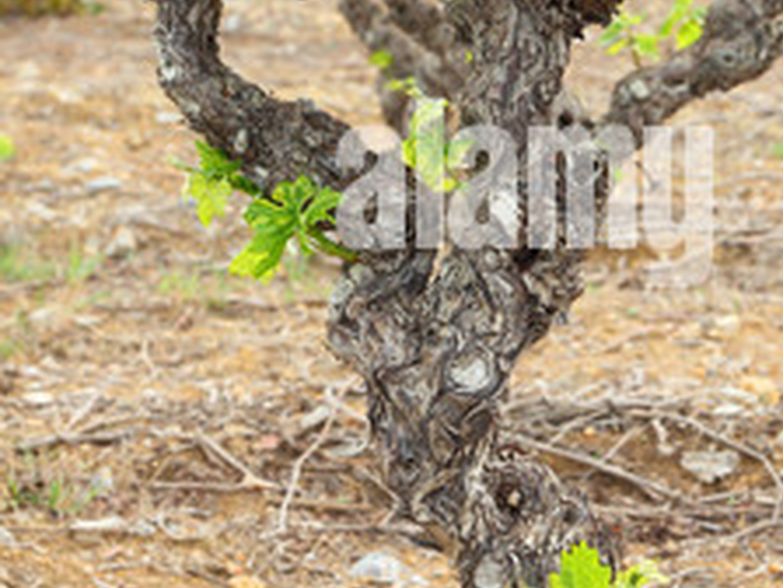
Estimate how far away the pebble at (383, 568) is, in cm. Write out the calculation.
Opposite edges: (353, 564), (409, 572)
Physical span ≈ 12.8 cm
Apparent span = √((409 − 353)² + (572 − 564)²) = 57 px
Focal length ≈ 1690 px
Depth = focal length × physical span / apparent span = 1690 × 12.8 / 57 = 379.5 cm
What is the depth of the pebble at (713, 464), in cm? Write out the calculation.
Opposite edges: (681, 467), (738, 459)
Physical span ≈ 14.3 cm
Apparent span = √((738 − 681)² + (467 − 459)²) = 58 px
Depth = focal length × physical span / apparent span = 1690 × 14.3 / 58 = 416.7 cm
